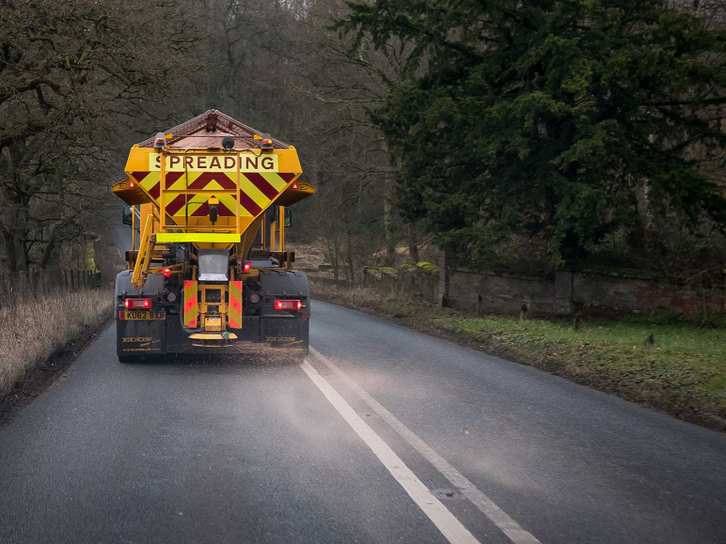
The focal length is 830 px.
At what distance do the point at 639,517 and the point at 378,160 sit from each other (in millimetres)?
30376

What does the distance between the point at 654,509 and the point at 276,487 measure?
8.02ft

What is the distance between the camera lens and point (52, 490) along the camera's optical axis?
5467 mm

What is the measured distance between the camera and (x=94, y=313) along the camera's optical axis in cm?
2034

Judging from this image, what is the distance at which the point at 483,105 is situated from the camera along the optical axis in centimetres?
1788

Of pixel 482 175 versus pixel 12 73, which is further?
pixel 482 175

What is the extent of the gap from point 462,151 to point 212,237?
952 centimetres

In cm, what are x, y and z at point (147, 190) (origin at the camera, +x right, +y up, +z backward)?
(-299, 113, -1149)

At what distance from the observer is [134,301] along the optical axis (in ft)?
38.0

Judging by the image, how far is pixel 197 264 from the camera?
11.5 m

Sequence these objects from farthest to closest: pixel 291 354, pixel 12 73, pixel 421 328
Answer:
pixel 421 328 > pixel 12 73 > pixel 291 354

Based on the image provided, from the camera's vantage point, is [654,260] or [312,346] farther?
[654,260]

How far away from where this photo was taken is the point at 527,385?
1009 cm

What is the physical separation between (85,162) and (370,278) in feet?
48.3

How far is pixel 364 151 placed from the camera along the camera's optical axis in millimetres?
32409

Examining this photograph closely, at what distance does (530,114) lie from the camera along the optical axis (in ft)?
54.7

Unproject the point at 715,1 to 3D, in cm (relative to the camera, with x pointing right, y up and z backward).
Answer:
(881, 678, -2053)

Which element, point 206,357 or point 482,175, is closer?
point 206,357

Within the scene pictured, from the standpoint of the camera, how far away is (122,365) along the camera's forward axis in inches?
462

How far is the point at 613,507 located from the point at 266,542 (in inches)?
85.8

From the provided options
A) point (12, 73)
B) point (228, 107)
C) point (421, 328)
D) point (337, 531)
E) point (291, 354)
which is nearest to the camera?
point (337, 531)

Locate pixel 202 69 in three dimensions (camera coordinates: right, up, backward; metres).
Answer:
(-4.29, 5.42, -22.20)

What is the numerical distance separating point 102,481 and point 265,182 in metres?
6.69
